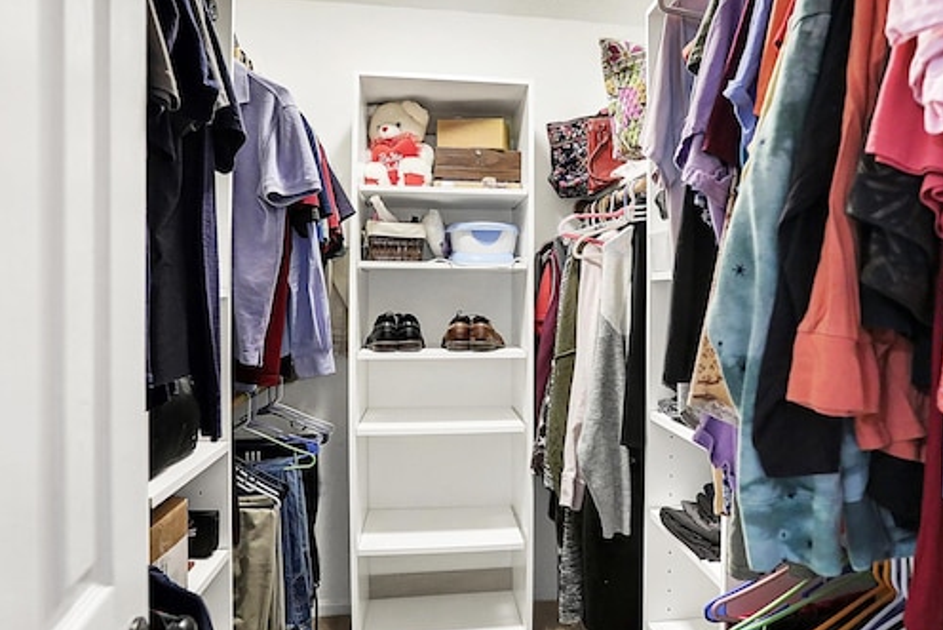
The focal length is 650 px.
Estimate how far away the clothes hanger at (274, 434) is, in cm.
205.3
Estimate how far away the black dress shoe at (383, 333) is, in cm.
218.8
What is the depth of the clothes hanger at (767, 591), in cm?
114.0
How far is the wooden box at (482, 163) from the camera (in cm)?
220.3
